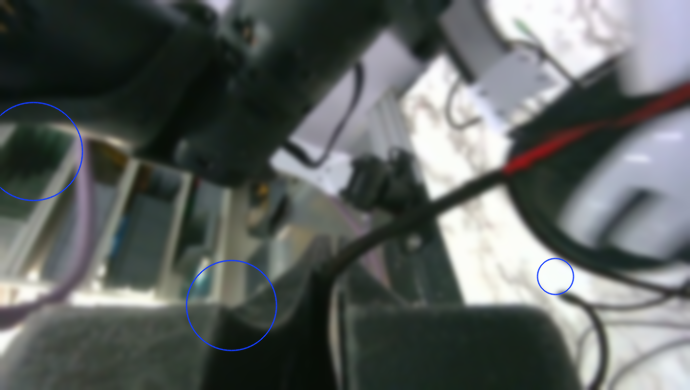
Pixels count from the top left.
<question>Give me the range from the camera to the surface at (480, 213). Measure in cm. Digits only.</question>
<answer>49.8</answer>
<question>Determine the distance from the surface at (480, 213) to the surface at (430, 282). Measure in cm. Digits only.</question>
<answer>12.7</answer>
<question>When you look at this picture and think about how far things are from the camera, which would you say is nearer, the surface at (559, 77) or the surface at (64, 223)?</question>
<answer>surface at (559, 77)</answer>
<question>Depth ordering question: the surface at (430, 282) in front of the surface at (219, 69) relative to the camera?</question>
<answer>Nope.</answer>
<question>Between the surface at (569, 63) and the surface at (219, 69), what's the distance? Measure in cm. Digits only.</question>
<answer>47.6</answer>
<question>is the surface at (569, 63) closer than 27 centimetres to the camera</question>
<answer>Nope.</answer>
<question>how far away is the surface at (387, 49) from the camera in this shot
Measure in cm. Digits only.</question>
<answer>72.1</answer>
